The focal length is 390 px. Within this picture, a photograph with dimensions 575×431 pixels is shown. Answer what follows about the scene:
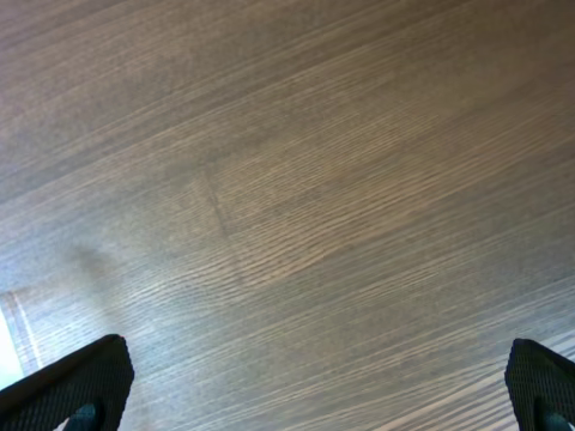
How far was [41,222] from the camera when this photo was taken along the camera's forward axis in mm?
327

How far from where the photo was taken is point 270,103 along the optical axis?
30.8 cm

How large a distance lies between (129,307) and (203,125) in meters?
0.15

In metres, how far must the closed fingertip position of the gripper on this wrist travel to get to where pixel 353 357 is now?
0.19

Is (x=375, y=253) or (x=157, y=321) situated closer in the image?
(x=375, y=253)

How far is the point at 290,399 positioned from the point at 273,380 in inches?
0.69

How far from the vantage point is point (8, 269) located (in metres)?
0.33

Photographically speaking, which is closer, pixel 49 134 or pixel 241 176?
pixel 241 176

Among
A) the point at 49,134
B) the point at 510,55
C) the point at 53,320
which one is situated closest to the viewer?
the point at 510,55

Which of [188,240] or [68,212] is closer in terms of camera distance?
[188,240]

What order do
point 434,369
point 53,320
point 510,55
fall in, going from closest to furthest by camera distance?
point 434,369
point 510,55
point 53,320

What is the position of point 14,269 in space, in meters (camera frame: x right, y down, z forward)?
(-0.215, 0.043, 0.324)

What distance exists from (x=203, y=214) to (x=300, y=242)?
78 millimetres

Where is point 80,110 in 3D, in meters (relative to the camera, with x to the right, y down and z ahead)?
(-0.171, -0.087, 0.336)

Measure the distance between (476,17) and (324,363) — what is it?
287 mm

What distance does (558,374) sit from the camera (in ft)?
0.23

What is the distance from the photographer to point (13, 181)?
1.104ft

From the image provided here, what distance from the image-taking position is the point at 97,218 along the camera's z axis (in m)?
0.32

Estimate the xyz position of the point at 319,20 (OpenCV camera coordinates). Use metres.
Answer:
(0.026, -0.158, 0.312)

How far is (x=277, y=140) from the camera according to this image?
30.2 centimetres

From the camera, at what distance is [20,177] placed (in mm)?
336

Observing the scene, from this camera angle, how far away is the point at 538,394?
0.08 meters

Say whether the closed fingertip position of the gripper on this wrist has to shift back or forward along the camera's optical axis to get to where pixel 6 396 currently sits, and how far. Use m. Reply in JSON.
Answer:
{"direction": "back", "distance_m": 0.028}

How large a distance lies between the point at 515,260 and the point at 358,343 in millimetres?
125

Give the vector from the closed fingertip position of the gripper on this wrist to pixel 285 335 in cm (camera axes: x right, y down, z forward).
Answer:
(-0.8, 5.2, 18.5)

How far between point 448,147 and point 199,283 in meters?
0.21

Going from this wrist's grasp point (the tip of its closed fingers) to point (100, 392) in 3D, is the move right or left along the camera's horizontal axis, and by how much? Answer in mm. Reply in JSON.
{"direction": "left", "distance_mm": 48}
